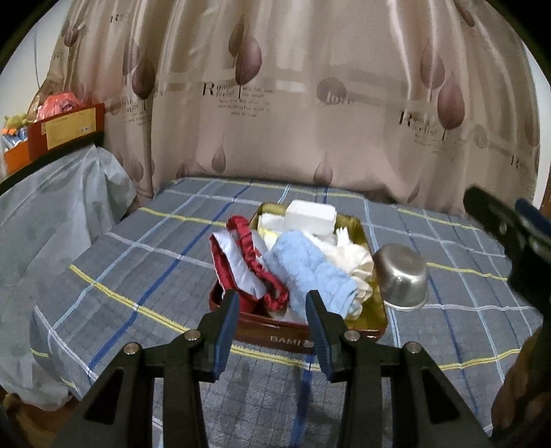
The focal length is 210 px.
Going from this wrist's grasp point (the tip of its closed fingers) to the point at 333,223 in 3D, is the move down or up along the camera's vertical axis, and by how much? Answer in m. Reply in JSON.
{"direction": "up", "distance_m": 0.055}

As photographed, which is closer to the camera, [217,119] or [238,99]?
[238,99]

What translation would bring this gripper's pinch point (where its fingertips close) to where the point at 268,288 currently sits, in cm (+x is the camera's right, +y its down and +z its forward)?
(-0.3, 1.8, 8.8)

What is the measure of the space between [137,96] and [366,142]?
650 millimetres

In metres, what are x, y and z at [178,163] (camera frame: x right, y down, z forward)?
(-0.295, -0.235, 0.595)

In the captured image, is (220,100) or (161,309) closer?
(161,309)

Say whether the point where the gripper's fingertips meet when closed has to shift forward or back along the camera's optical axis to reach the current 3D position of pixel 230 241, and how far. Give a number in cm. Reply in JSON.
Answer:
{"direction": "forward", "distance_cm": 7.6}

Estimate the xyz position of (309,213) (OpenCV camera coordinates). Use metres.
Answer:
(0.053, -0.033, 0.291)

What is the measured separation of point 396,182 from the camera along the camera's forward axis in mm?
494

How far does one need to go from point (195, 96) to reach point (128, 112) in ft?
0.681

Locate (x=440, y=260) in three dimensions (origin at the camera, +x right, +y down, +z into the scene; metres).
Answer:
(0.355, 0.048, 0.337)

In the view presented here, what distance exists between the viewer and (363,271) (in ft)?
0.772

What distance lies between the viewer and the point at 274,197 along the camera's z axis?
0.505 m

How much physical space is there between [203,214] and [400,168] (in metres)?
0.513

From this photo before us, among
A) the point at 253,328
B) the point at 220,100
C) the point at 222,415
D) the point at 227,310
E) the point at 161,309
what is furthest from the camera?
the point at 220,100

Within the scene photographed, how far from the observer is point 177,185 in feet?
1.817

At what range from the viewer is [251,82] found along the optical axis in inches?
15.56

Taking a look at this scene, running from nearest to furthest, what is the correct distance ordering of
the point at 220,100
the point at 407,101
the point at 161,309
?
the point at 161,309 < the point at 407,101 < the point at 220,100

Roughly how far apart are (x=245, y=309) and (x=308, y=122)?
460 millimetres

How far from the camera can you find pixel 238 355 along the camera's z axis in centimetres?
18.6

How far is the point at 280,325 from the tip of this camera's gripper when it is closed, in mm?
63

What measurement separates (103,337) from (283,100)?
0.561 metres

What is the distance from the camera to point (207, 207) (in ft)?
1.465

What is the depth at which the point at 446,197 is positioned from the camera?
0.473 meters

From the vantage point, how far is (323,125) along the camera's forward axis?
467mm

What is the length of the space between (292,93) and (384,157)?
11.32 inches

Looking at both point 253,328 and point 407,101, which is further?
point 407,101
